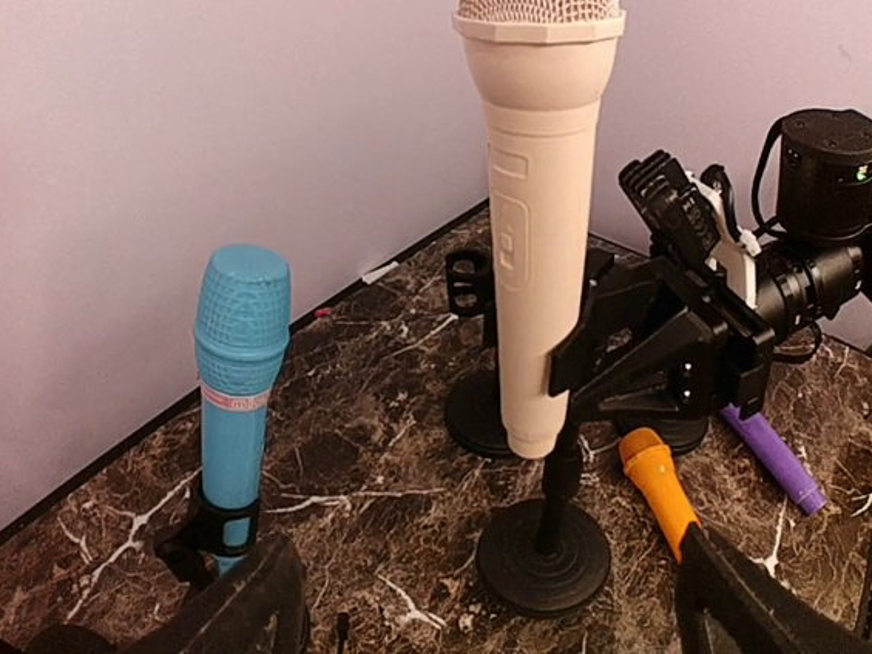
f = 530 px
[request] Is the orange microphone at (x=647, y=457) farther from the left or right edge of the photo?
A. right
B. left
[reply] B. left
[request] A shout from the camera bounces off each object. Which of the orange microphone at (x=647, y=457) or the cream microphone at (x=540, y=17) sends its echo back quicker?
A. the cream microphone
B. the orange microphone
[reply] A. the cream microphone
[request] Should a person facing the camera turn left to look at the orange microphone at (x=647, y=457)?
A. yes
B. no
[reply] A. yes
